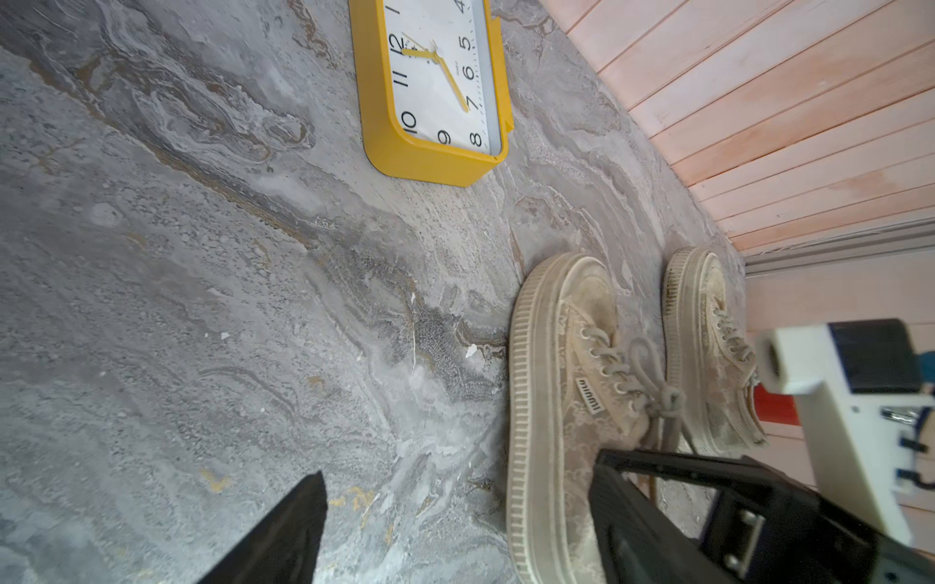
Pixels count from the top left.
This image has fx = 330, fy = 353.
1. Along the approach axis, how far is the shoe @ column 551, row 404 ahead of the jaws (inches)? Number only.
4.1
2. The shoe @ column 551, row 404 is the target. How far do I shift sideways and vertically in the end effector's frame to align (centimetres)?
6.2 to the right, 7.0 down
